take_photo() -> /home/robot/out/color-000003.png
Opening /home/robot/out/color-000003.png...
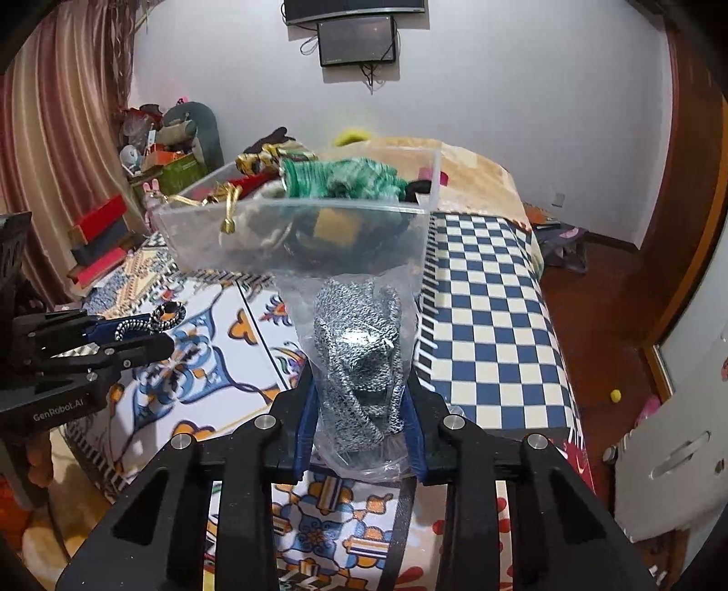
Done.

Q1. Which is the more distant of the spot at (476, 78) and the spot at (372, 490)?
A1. The spot at (476, 78)

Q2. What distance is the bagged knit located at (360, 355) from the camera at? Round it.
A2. 10 cm

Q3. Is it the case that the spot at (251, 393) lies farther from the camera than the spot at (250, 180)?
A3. No

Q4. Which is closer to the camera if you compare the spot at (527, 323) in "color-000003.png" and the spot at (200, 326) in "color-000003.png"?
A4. The spot at (527, 323) in "color-000003.png"

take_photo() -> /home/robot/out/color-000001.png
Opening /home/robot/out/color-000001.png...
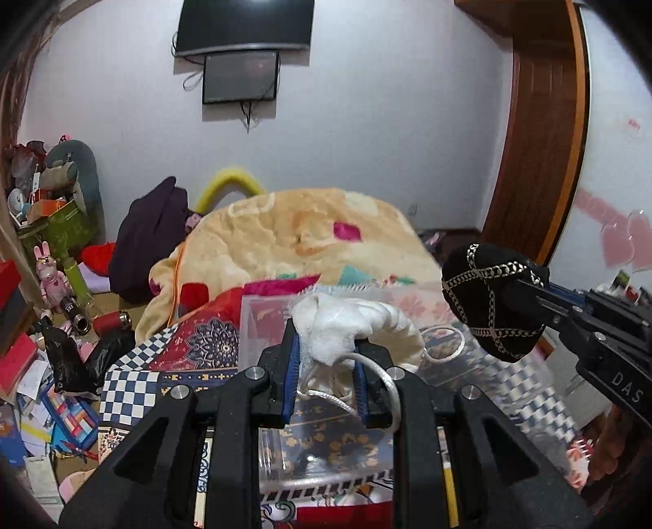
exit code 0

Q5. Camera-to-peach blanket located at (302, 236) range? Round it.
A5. 68 cm

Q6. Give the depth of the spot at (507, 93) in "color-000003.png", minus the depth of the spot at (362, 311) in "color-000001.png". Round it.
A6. 92 cm

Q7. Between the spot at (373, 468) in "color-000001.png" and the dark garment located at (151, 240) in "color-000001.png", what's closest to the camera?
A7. The spot at (373, 468) in "color-000001.png"

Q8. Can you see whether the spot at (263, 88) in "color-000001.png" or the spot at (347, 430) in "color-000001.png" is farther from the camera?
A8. The spot at (263, 88) in "color-000001.png"

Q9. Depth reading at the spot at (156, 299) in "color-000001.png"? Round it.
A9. 45 cm

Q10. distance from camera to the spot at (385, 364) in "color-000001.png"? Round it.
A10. 9 cm

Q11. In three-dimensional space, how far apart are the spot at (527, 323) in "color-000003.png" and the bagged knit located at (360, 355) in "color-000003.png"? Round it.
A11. 14 cm

